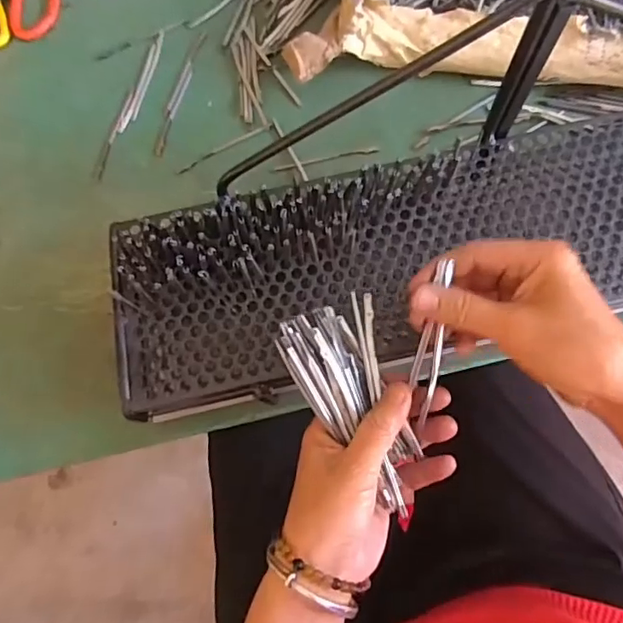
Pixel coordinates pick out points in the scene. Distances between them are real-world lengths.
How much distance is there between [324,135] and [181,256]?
0.21 metres

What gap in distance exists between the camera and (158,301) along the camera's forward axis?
38.2 cm

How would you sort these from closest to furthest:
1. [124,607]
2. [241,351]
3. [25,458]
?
[241,351], [25,458], [124,607]

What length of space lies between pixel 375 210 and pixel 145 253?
164mm

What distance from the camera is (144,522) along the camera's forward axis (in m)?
1.05

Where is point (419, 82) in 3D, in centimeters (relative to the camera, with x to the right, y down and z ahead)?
(10.6, -22.5, 49.1)

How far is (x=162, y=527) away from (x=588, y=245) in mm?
963

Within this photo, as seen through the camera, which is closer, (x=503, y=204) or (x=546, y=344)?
(x=546, y=344)

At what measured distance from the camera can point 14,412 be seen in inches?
18.45

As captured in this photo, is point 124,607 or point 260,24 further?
point 124,607

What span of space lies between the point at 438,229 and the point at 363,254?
5.8cm

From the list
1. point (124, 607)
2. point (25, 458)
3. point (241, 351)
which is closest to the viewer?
point (241, 351)

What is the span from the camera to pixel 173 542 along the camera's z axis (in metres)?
1.07

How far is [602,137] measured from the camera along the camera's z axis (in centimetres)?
37.8

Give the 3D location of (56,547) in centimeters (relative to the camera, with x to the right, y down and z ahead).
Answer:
(-47.4, 43.5, 106.6)

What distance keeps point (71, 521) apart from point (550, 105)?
1.08 metres

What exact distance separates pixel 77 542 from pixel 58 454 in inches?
28.17

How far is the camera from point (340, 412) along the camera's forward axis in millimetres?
330

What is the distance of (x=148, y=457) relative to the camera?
106.1 centimetres

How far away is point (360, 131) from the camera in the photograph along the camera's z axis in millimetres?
492

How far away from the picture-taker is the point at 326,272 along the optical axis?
0.38m

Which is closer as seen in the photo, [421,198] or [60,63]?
[421,198]

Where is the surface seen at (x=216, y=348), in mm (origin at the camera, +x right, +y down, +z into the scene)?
(-65, 24, 374)
